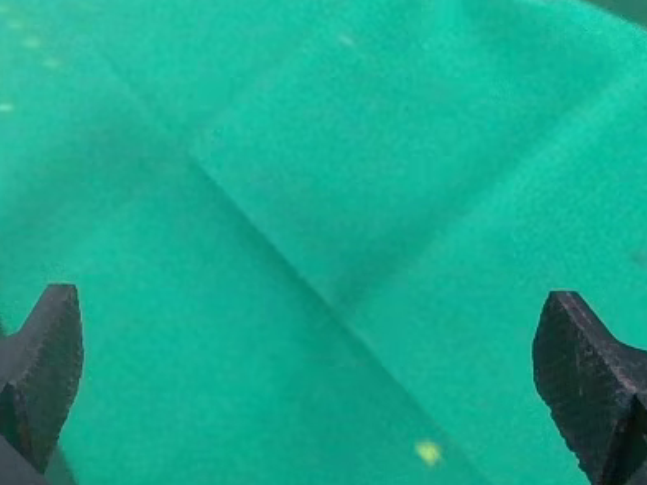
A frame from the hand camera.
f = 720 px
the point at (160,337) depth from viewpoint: 62.7cm
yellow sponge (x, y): Yellow sponge not found
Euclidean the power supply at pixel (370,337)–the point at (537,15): Power supply not found
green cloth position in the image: (422,196)
